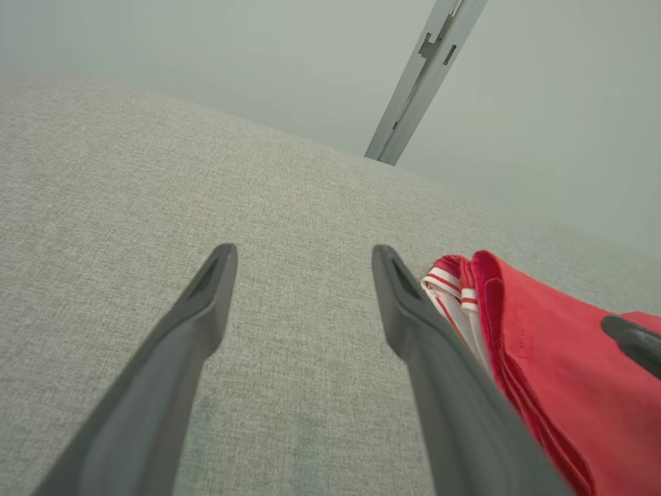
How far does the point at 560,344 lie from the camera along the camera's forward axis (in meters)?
0.216

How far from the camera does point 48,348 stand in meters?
0.136

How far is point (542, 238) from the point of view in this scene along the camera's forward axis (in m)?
0.413

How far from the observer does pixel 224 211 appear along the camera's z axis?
238 millimetres

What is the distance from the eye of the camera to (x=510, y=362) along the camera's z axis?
0.197 metres

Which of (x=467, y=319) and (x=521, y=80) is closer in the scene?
(x=467, y=319)

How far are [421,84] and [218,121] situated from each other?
45.5 centimetres

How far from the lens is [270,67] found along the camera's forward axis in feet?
1.977

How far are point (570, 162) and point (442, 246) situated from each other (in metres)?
0.673

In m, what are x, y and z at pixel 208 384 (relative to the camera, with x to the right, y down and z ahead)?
(-0.057, 0.064, 0.153)

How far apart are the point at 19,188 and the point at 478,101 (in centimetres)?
73.8

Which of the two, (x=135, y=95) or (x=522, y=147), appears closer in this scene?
(x=135, y=95)

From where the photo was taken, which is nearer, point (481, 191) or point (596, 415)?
point (596, 415)

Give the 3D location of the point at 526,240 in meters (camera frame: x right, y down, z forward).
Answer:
(0.213, -0.008, 0.385)

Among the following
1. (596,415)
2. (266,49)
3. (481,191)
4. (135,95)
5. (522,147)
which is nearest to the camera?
(596,415)

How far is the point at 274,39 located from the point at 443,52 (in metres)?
0.307

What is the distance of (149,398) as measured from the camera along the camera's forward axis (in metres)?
0.061

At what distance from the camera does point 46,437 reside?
0.383ft

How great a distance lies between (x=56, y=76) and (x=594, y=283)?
61.2 centimetres

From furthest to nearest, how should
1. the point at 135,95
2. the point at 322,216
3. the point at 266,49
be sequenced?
1. the point at 266,49
2. the point at 135,95
3. the point at 322,216

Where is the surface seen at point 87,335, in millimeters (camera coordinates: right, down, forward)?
(-114, 41, 146)

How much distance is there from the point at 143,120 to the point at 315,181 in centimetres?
17.4

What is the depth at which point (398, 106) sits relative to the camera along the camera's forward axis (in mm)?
674
